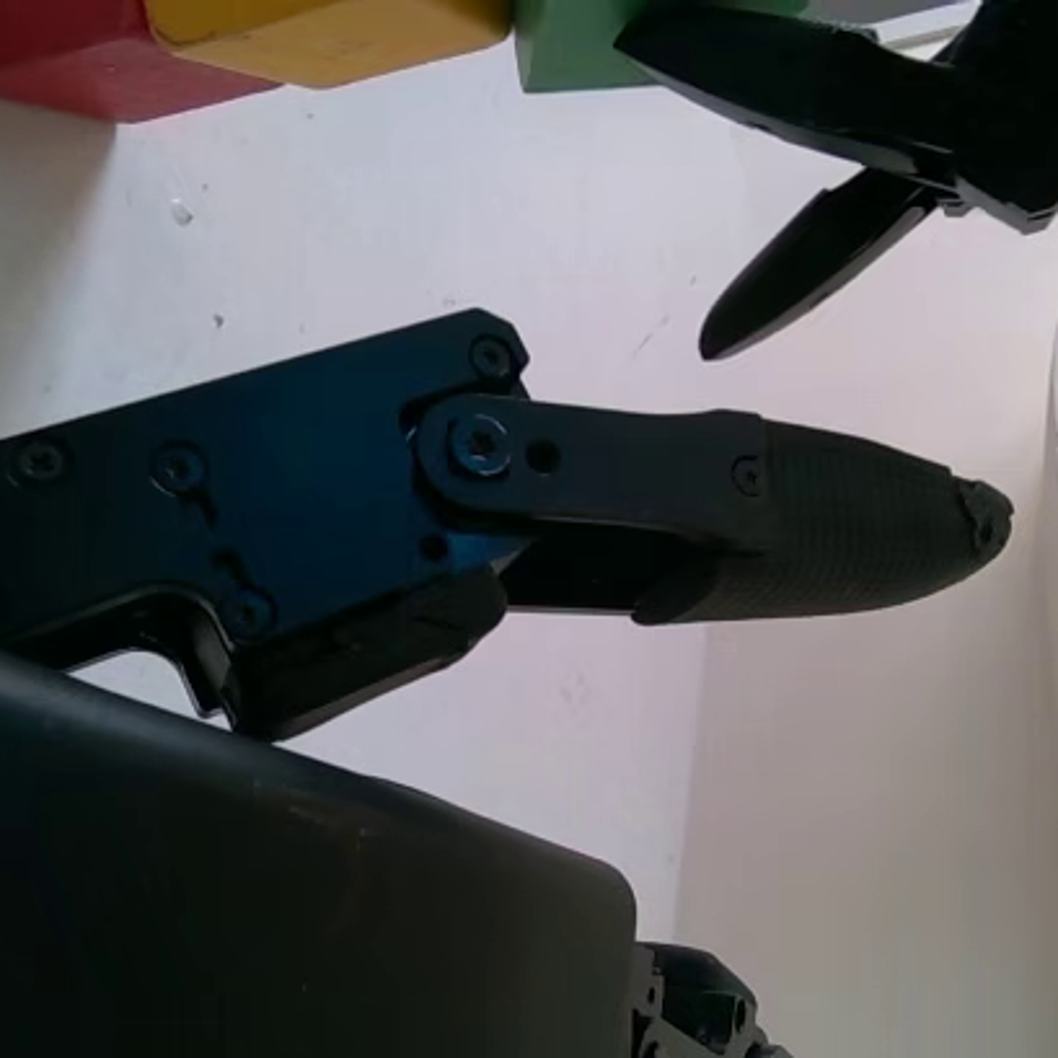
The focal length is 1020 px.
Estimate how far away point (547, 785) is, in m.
0.372
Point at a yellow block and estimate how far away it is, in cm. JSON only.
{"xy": [280, 40], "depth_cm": 15.8}
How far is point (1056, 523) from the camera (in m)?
0.584
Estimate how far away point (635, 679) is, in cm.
46.0
